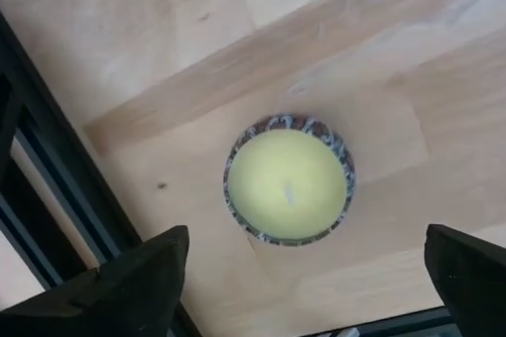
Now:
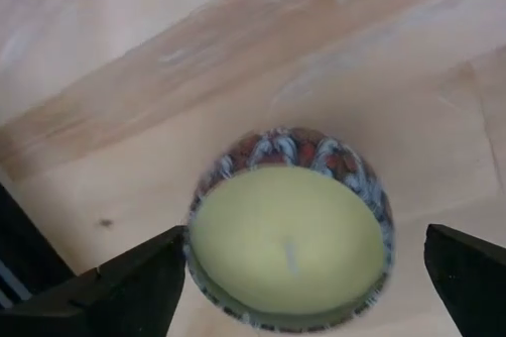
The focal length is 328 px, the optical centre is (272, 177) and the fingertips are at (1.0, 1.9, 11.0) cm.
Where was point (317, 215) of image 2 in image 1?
[306, 160]
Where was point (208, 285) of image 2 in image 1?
[236, 212]
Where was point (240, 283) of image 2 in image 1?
[257, 213]
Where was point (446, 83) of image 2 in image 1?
[388, 87]
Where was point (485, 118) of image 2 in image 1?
[414, 109]
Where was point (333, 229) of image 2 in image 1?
[316, 169]
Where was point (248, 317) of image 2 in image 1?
[262, 235]
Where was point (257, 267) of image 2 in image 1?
[268, 201]
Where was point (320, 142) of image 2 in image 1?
[308, 119]
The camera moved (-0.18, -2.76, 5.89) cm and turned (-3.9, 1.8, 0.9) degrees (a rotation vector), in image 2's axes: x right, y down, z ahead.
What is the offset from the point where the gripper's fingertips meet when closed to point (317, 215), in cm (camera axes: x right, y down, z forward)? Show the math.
In image 1: (306, 160)
Lens distortion: small
Corrected for the turn = (306, 160) rotated by (3.9, -1.8, -0.9) degrees = (295, 137)
Parallax in y = 137 - 215 = -78 px
Pixels from centre = 137 - 177 = -40 px
Depth = (focal length * move down - pixels from centre * move ahead) / parallax = (328 * (-2.76) - (-40) * 5.89) / (-78) = (-905.28 - (-235.6)) / (-78) = -669.68 / (-78) = 8.6 cm
Right of the camera = (x - centre x) * depth / focal length = (317 - 272) * 8.6 / 328 = 1.2 cm
Down from the camera = (y - centre y) * depth / focal length = (215 - 177) * 8.6 / 328 = 1.0 cm
From the fingertips = (right, down, depth) - fingertips = (1.2, 1.0, 8.6) - (1.0, 1.9, 11.0) = (0.2, -0.9, -2.4) cm
Between the fingers? maybe
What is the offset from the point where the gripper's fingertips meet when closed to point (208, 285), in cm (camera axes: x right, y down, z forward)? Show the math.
In image 1: (236, 212)
Lens distortion: small
Corrected for the turn = (236, 212) rotated by (3.9, -1.8, -0.9) degrees = (226, 190)
Parallax in y = 190 - 285 = -95 px
Pixels from centre = 190 - 177 = 13 px
Depth = (focal length * move down - pixels from centre * move ahead) / parallax = (328 * (-2.76) - 13 * 5.89) / (-95) = (-905.28 - 76.57) / (-95) = -981.85 / (-95) = 10.3 cm
Right of the camera = (x - centre x) * depth / focal length = (208 - 272) * 10.3 / 328 = -2.0 cm
Down from the camera = (y - centre y) * depth / focal length = (285 - 177) * 10.3 / 328 = 3.4 cm
From the fingertips = (right, down, depth) - fingertips = (-2.0, 3.4, 10.3) - (1.0, 1.9, 11.0) = (-3.0, 1.5, -0.7) cm
Between the fingers? maybe
